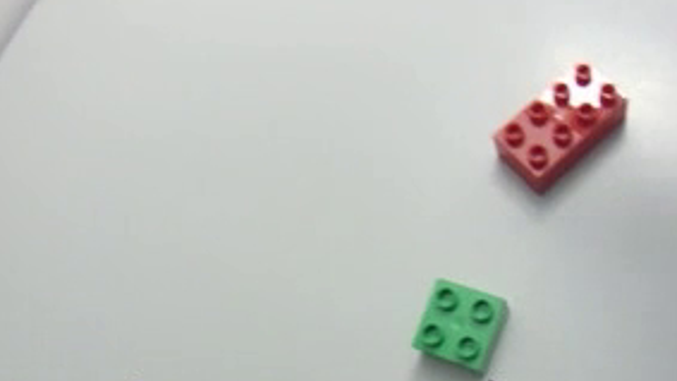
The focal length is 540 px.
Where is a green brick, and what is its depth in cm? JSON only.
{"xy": [462, 322], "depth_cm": 21.5}
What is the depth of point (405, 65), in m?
0.290
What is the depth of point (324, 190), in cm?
28.8
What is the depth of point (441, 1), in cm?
29.3
